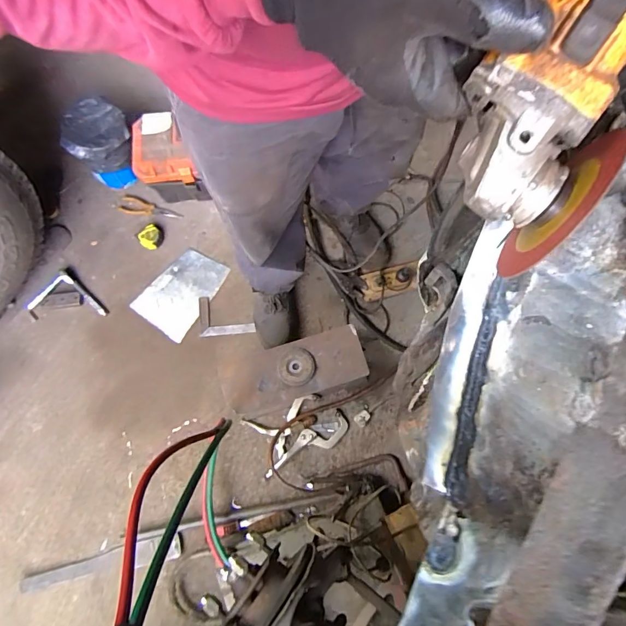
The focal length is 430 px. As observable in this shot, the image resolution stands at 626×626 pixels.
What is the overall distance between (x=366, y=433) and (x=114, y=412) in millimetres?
705

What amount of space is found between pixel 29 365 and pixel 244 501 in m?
0.746

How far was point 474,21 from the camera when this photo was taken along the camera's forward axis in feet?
0.670

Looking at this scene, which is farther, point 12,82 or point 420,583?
point 12,82

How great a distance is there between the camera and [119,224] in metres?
1.355

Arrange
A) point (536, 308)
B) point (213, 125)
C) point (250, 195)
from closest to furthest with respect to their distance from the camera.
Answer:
point (536, 308), point (213, 125), point (250, 195)

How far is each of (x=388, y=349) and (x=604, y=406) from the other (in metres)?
1.046

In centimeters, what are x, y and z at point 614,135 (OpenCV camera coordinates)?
(16.5, -9.7, 23.4)

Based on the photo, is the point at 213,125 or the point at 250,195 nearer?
the point at 213,125

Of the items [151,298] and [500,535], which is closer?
[500,535]

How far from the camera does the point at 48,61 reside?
1670 millimetres

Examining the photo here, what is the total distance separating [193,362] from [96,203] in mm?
626

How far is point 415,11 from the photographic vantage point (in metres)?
0.211

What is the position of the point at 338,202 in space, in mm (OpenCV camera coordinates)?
(66, -279, 1082)

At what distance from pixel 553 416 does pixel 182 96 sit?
0.474 metres

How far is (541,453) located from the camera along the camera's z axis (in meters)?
0.272

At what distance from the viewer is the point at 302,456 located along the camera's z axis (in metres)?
1.153

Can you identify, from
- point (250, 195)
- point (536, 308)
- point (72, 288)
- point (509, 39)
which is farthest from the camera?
point (72, 288)

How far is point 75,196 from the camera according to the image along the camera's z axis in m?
1.415

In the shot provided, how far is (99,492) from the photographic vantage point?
112.7 cm

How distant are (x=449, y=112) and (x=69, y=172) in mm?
1542

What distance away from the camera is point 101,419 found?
1.197 meters

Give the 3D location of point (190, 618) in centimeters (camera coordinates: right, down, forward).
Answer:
(-29.6, 73.6, 103.4)
